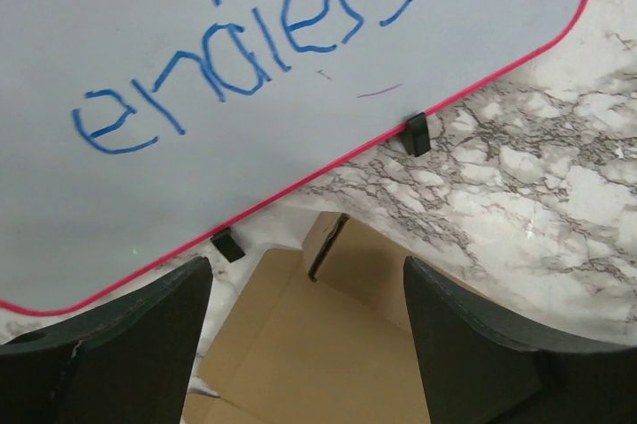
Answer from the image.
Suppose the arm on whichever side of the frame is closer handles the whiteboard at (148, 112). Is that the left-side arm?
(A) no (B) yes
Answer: (B) yes
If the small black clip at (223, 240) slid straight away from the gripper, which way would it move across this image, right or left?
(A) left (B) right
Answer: (A) left
